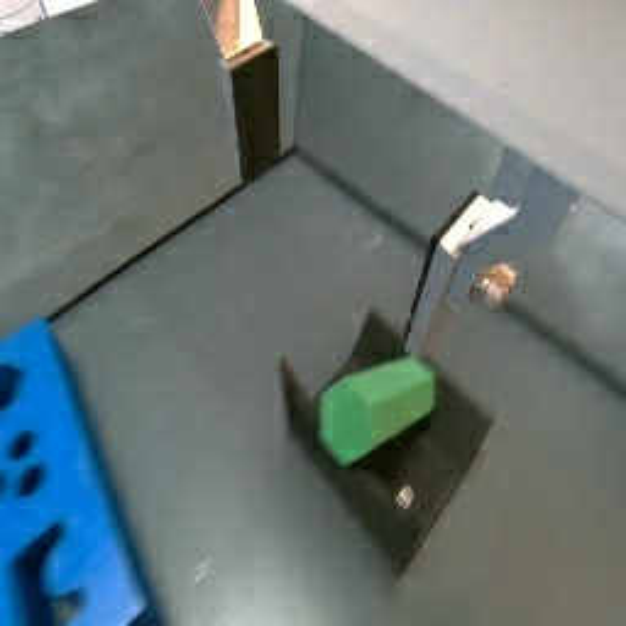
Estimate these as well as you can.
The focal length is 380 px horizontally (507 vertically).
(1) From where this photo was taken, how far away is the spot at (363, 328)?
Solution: About 34.6 centimeters
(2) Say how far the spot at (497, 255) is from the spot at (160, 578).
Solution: About 27.9 centimeters
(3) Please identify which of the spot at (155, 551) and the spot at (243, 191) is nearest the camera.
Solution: The spot at (155, 551)
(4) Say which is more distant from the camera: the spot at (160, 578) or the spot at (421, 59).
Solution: The spot at (160, 578)
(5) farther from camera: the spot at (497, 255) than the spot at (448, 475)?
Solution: Nope
